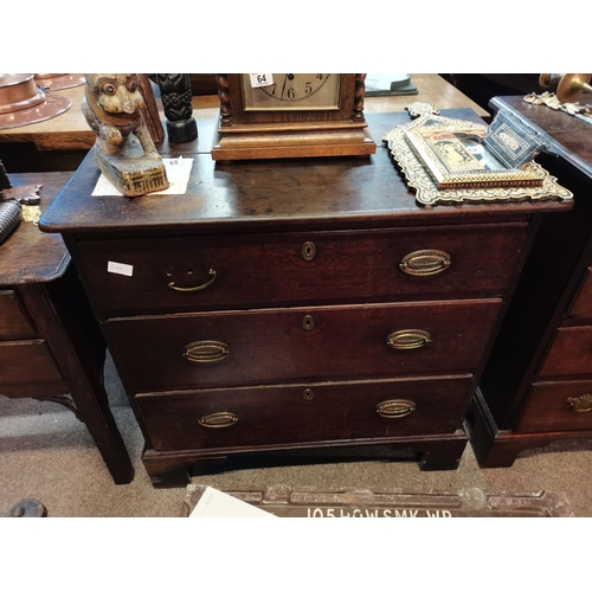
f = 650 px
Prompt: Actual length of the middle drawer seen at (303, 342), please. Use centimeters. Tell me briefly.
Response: close to 72.0 centimeters

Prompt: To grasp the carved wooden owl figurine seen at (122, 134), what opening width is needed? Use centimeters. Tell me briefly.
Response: About 9.2 centimeters, judging by the image.

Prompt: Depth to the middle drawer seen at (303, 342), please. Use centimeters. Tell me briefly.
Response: About 125.4 centimeters.

